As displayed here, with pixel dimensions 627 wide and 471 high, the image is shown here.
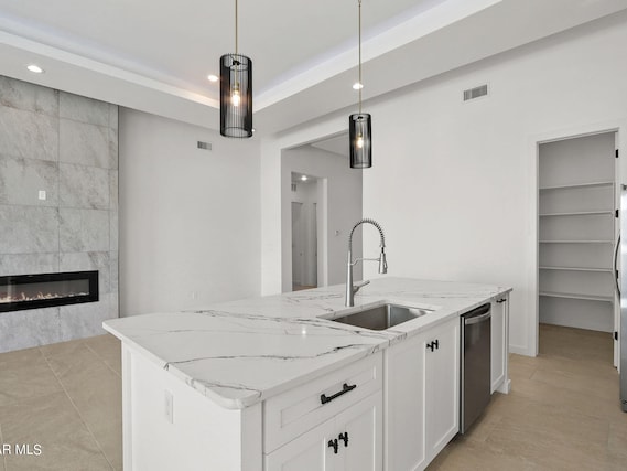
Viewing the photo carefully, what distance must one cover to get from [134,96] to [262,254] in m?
3.47

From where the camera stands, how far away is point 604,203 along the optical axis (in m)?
4.45

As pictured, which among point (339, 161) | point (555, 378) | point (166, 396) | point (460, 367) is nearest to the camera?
point (166, 396)

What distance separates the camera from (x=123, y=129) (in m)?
5.03

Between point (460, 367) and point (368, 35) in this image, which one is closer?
point (460, 367)

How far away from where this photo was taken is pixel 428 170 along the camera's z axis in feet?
14.6

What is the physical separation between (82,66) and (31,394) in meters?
3.16

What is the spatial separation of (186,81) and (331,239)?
4313 mm

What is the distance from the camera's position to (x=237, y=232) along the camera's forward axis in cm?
646

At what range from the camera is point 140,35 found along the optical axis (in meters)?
3.51

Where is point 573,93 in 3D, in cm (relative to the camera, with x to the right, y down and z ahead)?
(257, -141, 337)

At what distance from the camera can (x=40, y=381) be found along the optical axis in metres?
3.07

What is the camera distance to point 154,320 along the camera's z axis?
1664 mm

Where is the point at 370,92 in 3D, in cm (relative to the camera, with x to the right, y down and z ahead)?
(71, -177, 424)

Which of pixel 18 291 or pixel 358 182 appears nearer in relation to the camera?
pixel 18 291

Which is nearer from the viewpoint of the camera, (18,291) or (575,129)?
(575,129)

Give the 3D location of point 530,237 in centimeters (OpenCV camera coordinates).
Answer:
(229, 2, 360)

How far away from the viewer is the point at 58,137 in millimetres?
4267

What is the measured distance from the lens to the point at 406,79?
12.8 ft

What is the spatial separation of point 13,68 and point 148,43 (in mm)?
1421

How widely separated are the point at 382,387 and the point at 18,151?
475 centimetres

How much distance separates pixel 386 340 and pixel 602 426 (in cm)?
203

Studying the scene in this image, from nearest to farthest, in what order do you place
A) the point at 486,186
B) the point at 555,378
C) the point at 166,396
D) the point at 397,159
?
1. the point at 166,396
2. the point at 555,378
3. the point at 486,186
4. the point at 397,159
